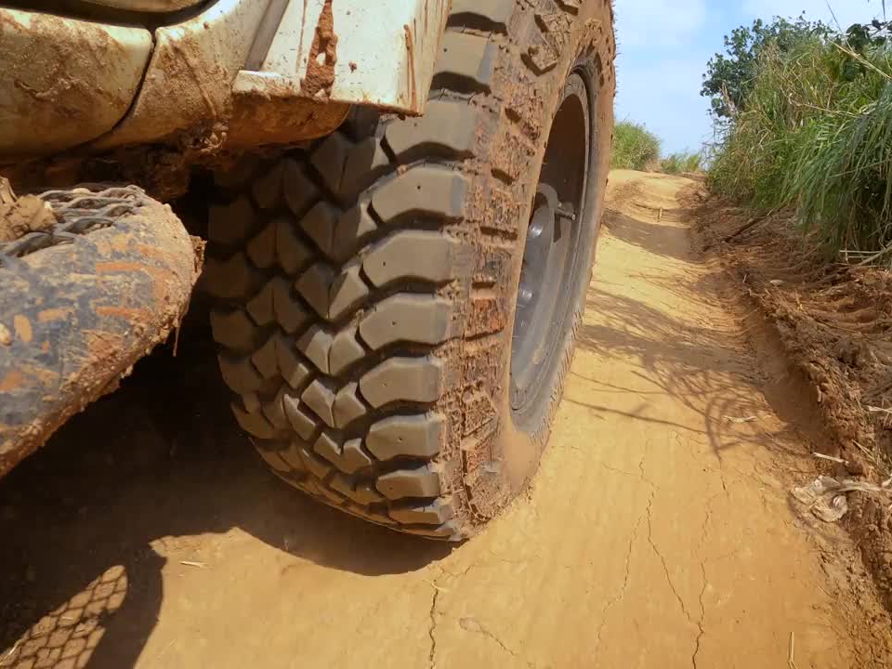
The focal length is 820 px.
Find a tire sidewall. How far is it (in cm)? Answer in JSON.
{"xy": [546, 403], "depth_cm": 111.2}
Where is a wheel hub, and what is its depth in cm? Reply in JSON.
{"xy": [552, 249], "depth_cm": 124.6}
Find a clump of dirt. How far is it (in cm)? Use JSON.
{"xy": [19, 218], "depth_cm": 47.8}
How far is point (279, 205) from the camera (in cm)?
73.8
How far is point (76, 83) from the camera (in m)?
0.520
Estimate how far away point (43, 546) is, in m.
0.865
